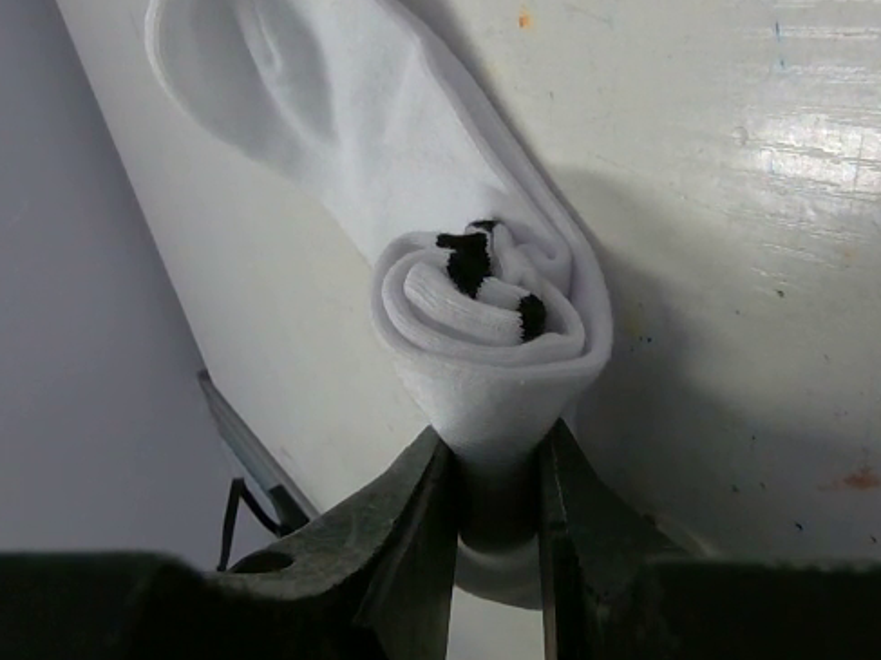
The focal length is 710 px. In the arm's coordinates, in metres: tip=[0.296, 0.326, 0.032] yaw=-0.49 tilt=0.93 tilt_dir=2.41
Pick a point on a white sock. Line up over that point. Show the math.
White sock: pixel (277, 44)
Spot straight below the gripper: (574, 391)
Gap right in the image ~ -0.084 m
Gap up in the image ~ 0.060 m
Image right, in the arm's axes = (cos(yaw), sin(yaw)) = (cos(-0.49), sin(-0.49)) = (0.882, -0.471)
Image up, in the arm's axes = (-sin(yaw), cos(yaw)) = (0.471, 0.882)
Move = gap right * image right + gap up * image up = -0.084 * (0.882, -0.471) + 0.060 * (0.471, 0.882) = (-0.046, 0.092) m
Goal = tip + move = (0.296, 0.326) + (-0.046, 0.092) = (0.250, 0.418) m
Distance to move = sqrt((-0.046)**2 + 0.092**2) = 0.103 m
Lined up before moving (within 0.02 m)? 0.103 >= 0.02, so no
